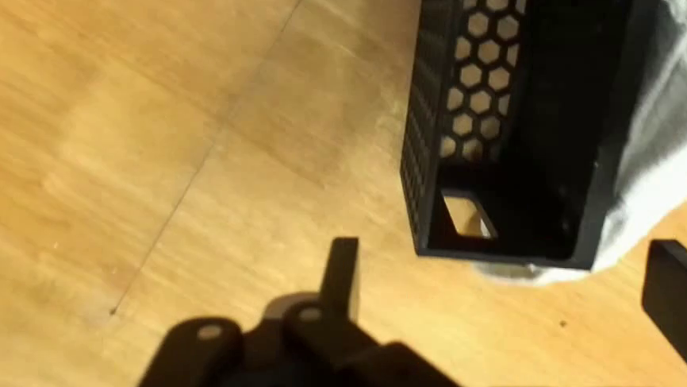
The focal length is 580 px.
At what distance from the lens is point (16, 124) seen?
375 mm

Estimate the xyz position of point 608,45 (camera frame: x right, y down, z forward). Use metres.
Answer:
(0.112, -0.063, 0.236)

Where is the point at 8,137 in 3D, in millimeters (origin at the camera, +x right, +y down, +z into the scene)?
(-205, -35, 378)

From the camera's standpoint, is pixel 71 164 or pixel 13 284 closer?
pixel 71 164

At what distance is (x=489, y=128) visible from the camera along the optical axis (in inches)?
14.27

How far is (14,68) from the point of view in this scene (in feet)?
1.195

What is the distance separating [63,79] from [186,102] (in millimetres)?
72

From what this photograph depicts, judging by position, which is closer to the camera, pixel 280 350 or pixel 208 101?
pixel 280 350

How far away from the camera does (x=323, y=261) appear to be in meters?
0.397

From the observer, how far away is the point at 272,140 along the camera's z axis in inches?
14.65

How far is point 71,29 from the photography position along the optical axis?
0.355 m

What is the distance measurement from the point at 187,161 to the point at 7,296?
6.18 inches

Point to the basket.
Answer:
(427, 91)

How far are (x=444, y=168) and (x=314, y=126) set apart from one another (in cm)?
8.7

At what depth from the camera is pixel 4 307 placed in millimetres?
416

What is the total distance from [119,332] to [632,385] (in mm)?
373

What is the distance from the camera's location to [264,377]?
0.114 meters

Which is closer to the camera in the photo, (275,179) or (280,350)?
(280,350)
